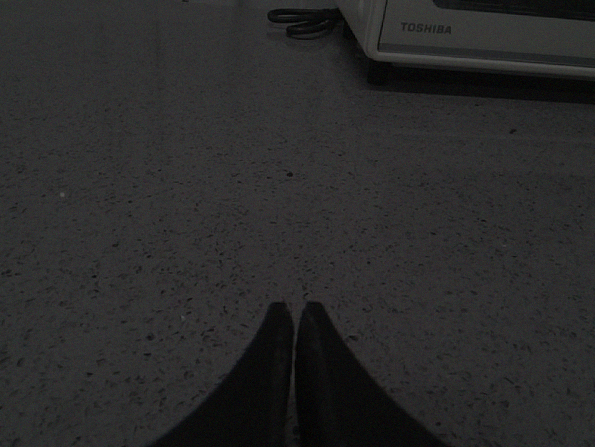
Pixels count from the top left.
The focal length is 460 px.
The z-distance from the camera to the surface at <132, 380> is 15 centimeters.
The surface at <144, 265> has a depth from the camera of 19 centimeters.
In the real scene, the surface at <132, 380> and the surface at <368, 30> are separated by 30 centimeters, point to point.
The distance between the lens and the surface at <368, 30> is 35 centimeters.
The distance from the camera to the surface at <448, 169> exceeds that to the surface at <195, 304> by 10 centimeters.
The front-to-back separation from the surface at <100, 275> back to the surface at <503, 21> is 17 centimeters.
